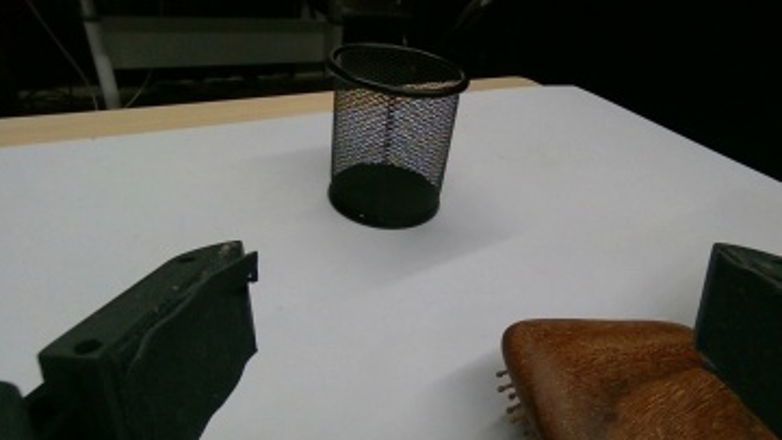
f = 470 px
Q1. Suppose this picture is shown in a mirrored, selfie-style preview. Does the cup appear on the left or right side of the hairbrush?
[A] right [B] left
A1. [A]

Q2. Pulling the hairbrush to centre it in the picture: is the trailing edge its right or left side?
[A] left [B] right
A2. [B]

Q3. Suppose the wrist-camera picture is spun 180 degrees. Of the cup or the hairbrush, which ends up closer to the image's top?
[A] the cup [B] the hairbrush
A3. [B]

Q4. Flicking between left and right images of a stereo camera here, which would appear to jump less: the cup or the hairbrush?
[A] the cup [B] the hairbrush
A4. [A]

